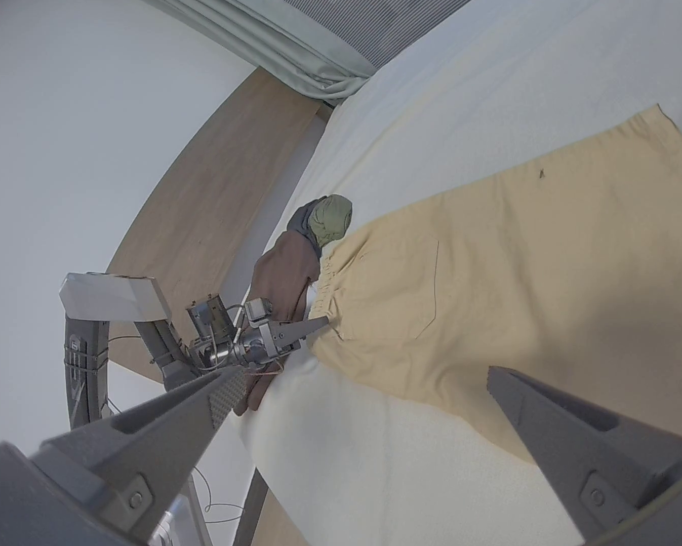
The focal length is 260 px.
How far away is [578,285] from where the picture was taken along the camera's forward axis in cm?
15.5

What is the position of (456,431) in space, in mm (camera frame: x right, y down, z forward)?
(95, 138, 197)

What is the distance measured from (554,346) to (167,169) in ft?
3.937

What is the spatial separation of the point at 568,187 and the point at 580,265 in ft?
0.246

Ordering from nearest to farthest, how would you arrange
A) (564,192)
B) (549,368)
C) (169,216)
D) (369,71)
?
(549,368) < (564,192) < (169,216) < (369,71)

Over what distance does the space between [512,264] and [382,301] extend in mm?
156

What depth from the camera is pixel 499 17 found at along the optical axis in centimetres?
36.4

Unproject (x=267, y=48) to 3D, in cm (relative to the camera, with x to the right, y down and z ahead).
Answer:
(-36.9, -102.4, 94.2)

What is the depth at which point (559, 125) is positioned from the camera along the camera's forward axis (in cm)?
20.0

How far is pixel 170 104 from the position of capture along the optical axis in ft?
2.905

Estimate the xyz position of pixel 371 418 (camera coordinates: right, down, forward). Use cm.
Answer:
(3.2, 16.5, 27.9)

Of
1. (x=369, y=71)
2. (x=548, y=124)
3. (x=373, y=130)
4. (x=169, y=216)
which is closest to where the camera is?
(x=548, y=124)

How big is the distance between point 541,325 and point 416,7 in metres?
1.298

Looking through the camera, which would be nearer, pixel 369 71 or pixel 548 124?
pixel 548 124

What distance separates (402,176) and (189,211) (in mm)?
834

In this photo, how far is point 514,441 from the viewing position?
154 mm

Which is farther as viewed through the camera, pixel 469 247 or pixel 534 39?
pixel 534 39

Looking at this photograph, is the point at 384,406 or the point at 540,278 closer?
the point at 540,278

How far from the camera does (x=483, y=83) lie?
333 mm

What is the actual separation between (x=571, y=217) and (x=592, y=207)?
0.021 m

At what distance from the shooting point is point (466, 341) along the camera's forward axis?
8.08 inches

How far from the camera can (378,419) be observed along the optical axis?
271 mm

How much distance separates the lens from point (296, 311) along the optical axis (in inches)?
19.72
